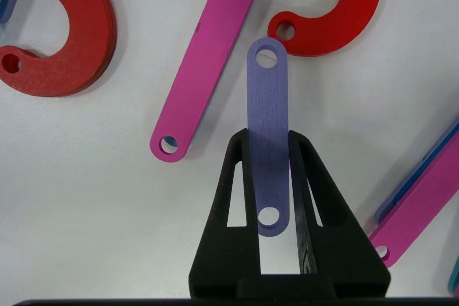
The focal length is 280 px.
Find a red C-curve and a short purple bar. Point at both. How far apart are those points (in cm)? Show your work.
Red C-curve: at (328, 30), depth ≈ 13.8 cm
Short purple bar: at (267, 99), depth ≈ 12.3 cm
Offset in the image plane ≈ 4.9 cm
Depth offset = 13.8 - 12.3 = 1.5 cm
Straight-line distance = √(offset in the image plane² + depth offset²) = √(4.9² + 1.5²) = 5.1 cm
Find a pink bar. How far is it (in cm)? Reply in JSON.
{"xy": [203, 73], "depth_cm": 13.7}
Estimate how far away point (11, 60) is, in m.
0.142
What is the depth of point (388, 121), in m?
0.151
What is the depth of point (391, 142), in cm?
15.3
